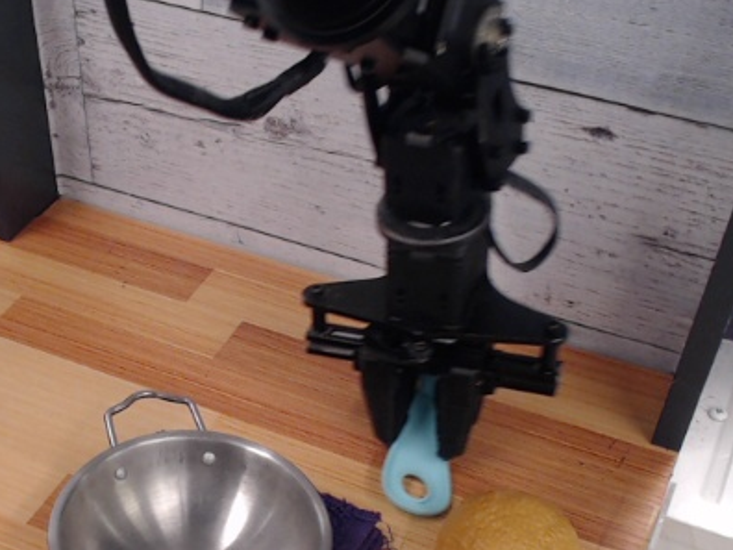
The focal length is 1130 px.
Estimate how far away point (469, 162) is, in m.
0.37
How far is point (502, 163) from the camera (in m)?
0.38
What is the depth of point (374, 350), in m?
0.44
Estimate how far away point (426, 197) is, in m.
0.38
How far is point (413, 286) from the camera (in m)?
0.41
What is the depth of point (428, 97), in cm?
38.6
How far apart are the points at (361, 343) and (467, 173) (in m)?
0.09
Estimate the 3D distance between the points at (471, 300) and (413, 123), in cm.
7.9
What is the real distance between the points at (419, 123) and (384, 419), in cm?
13.1
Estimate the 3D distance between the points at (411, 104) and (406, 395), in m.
0.13
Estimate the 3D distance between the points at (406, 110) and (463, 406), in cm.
11.8
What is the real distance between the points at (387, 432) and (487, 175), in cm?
13.1
